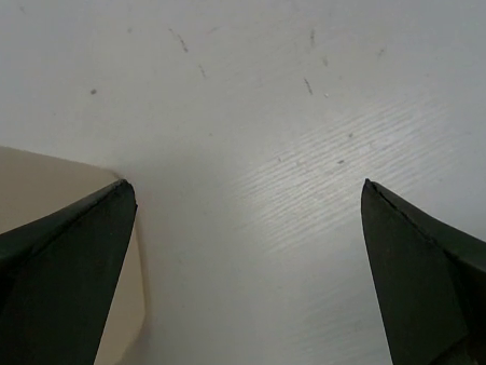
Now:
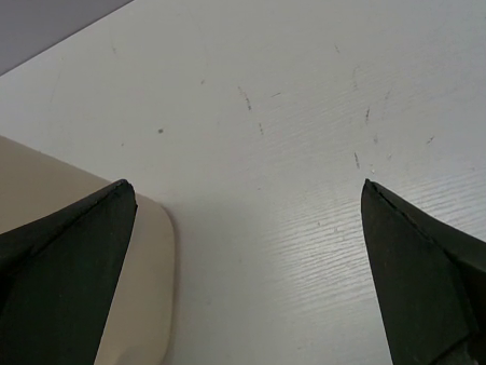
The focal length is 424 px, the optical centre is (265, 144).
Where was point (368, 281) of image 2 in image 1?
[338, 208]
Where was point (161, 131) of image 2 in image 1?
[94, 91]
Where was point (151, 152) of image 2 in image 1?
[87, 116]
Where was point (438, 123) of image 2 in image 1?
[387, 33]
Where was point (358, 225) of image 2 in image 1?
[319, 154]
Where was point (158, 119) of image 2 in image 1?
[89, 79]
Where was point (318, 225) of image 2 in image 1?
[279, 160]
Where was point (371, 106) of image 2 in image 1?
[315, 26]
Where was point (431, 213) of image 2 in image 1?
[392, 127]
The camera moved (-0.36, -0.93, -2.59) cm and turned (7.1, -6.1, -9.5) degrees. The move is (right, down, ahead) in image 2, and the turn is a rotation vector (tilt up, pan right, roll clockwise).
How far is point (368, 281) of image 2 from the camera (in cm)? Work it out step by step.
Same point in image 1: (338, 208)
Lens distortion: small
Without the rotation = (338, 208) rotated by (-7.1, 6.1, 9.5) degrees = (371, 281)
Shift in x = 371 - 368 = 3 px, too small to triangulate
Estimated depth ≈ 33.6 cm
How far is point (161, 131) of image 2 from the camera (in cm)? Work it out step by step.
Same point in image 1: (94, 91)
Lens distortion: small
Without the rotation = (94, 91) rotated by (-7.1, 6.1, 9.5) degrees = (152, 122)
Shift in x = 152 - 161 = -9 px, too small to triangulate
Estimated depth ≈ 48.0 cm
